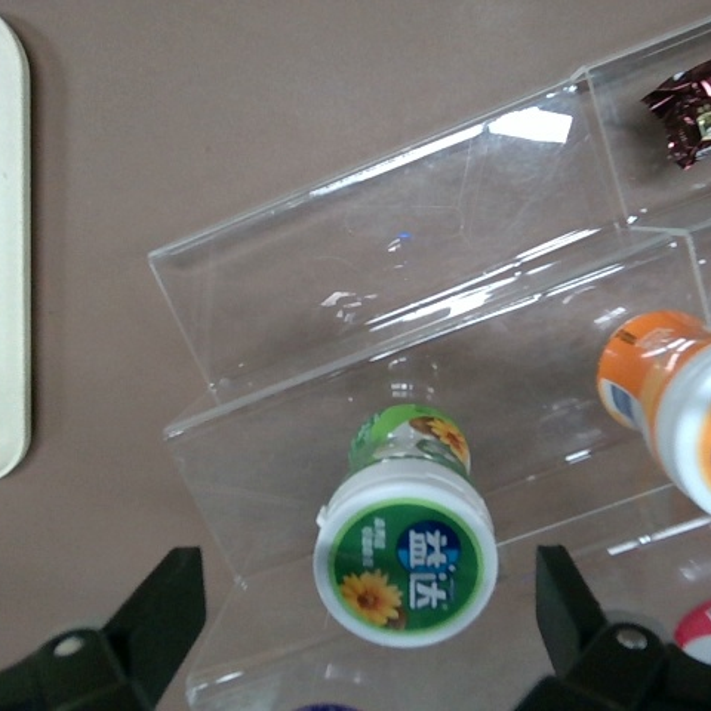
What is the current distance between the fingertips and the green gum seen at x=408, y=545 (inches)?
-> 0.5 in
